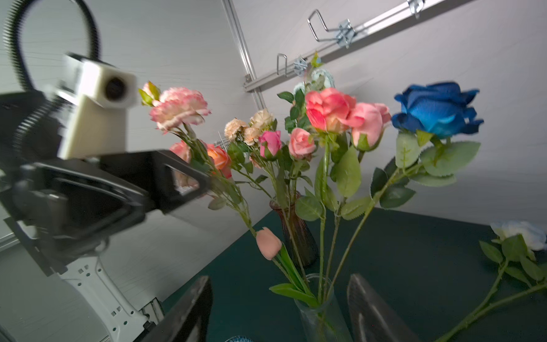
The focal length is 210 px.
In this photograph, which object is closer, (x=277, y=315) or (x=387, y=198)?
(x=387, y=198)

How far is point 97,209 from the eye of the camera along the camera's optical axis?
0.18 meters

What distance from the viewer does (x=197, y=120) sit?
292 millimetres

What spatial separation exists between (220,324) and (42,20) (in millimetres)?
938

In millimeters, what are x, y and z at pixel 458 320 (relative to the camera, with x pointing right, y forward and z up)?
(374, 418, -282)

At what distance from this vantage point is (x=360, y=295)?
8.3 centimetres

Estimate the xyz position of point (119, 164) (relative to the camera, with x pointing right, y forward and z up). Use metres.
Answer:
(-0.144, 0.194, 0.005)

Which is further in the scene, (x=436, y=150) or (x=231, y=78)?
(x=231, y=78)

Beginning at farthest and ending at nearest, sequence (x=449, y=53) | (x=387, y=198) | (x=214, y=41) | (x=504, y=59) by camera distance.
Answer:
(x=214, y=41), (x=449, y=53), (x=504, y=59), (x=387, y=198)

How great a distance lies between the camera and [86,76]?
17.7 centimetres

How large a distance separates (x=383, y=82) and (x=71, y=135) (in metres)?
0.71

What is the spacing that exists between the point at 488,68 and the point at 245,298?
0.83 meters

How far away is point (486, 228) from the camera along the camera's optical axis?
1.916ft

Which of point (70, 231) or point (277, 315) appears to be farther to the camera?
point (277, 315)

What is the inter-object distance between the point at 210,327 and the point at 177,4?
106.9 centimetres

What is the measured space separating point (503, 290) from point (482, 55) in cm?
48.0

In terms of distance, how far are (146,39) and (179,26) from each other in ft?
0.48

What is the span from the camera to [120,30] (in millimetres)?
704

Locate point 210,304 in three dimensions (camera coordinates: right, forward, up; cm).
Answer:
(-2.9, 9.7, -5.8)

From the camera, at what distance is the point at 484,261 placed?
505mm

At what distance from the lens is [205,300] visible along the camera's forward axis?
90 mm

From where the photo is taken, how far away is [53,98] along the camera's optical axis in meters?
0.21

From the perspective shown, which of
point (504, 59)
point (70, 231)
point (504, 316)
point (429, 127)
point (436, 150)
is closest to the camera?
point (70, 231)
